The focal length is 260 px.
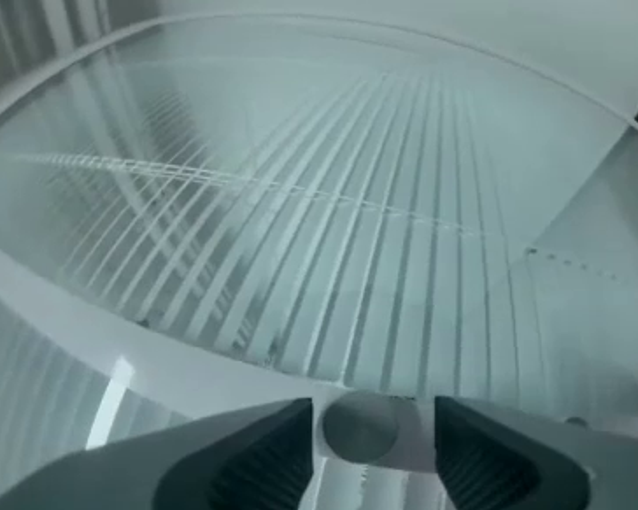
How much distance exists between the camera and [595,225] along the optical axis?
0.203m

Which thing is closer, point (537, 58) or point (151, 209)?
point (151, 209)

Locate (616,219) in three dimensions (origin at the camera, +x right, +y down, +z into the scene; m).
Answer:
(0.376, -0.056, 0.208)

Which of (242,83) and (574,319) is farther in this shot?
(242,83)

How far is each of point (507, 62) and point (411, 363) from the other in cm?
97.8

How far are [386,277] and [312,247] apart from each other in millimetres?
57

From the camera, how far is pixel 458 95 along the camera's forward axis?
382 millimetres

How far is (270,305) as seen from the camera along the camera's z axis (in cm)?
16.7

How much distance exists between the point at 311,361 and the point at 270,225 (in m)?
0.112

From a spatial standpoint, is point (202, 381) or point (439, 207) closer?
point (202, 381)

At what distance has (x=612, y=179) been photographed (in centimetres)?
26.1

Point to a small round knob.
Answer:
(360, 430)

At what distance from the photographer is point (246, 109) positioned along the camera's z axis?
1.091 feet

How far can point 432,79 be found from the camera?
0.420m

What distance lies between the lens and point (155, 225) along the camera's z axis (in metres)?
0.215

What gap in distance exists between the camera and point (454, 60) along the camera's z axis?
52.6 centimetres

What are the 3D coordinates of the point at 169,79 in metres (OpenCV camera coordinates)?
(-0.279, -0.309, 0.419)

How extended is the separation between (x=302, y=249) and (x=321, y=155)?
0.125 m
